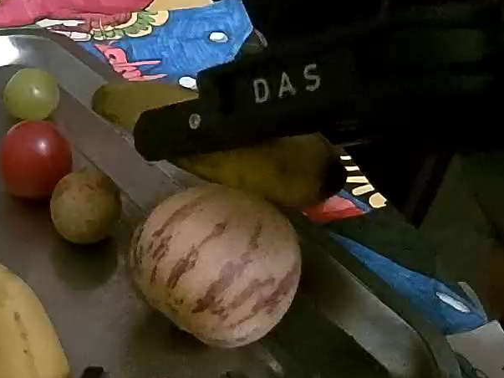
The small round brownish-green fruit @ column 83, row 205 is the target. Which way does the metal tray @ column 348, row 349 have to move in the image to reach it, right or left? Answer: left
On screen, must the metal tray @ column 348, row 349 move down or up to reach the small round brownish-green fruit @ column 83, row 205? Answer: up
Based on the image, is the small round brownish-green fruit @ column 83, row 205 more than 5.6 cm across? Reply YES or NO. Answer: NO
